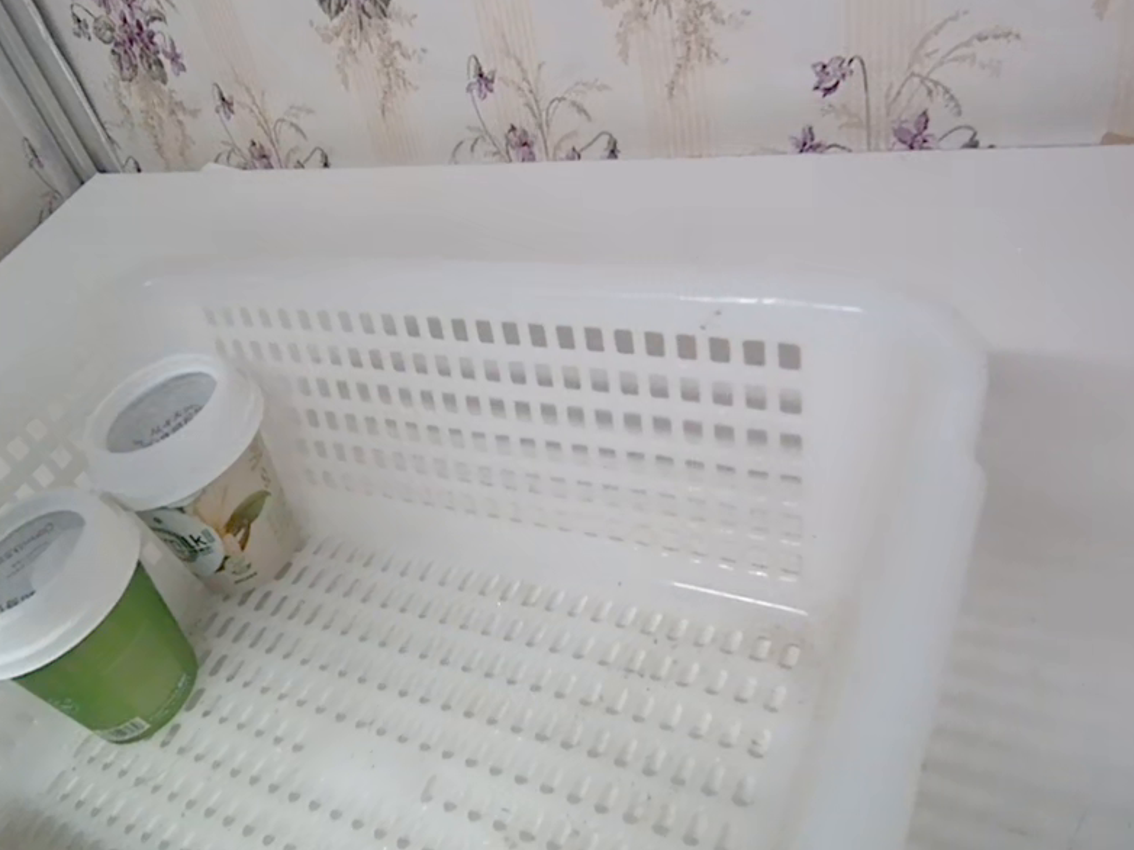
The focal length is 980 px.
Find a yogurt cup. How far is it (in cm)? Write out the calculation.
Pixel: (176, 457)
Endpoints: (120, 385), (299, 544)
Size in pixels = sqrt((299 - 120)^2 + (544 - 385)^2) = 239 px
Real size ≈ 9.7 cm
Distance = focal length * real size / size in pixels = 980 * 9.7 / 239 = 39.8 cm
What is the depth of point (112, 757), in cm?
38.8
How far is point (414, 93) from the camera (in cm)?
66.0
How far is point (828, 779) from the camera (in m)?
0.190
